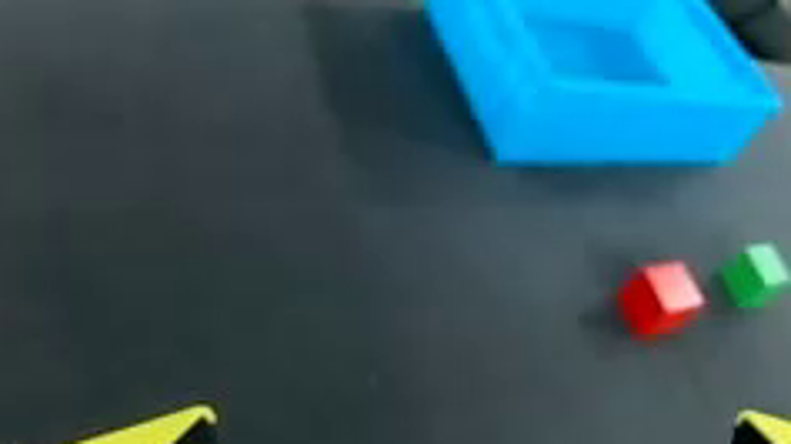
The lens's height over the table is 269 millimeters.
